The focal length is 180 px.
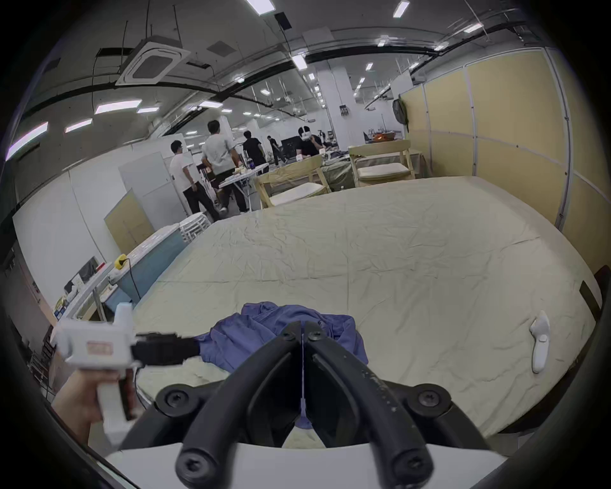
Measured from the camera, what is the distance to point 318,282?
48.6cm

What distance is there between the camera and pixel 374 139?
552.7cm

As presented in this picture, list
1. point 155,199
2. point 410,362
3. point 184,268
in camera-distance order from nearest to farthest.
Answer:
point 410,362 → point 184,268 → point 155,199

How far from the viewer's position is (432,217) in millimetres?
576

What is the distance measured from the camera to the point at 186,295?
1.960ft

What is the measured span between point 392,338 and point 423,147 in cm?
283.9

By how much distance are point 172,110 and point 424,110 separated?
8811 millimetres

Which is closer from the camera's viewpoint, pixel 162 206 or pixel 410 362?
pixel 410 362

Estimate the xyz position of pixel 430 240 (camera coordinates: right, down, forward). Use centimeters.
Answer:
(39.3, -1.3, 48.1)

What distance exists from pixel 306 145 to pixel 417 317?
10.628ft

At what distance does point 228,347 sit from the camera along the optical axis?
0.349m

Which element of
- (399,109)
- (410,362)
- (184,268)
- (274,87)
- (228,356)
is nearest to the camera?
(410,362)

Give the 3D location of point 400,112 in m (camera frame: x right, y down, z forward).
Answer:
(1.572, -2.200, 2.193)

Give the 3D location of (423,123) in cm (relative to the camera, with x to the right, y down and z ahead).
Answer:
(162.5, -167.4, 176.3)

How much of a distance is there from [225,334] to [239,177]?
1.658m

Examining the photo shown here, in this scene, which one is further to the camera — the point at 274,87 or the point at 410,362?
the point at 274,87

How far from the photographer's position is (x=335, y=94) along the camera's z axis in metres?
4.810

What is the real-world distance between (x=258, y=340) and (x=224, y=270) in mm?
410

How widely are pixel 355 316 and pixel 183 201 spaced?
4654 millimetres

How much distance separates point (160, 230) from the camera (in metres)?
1.122

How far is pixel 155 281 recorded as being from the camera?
2.567 ft

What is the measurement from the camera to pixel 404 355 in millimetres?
258

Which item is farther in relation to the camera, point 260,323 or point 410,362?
point 260,323
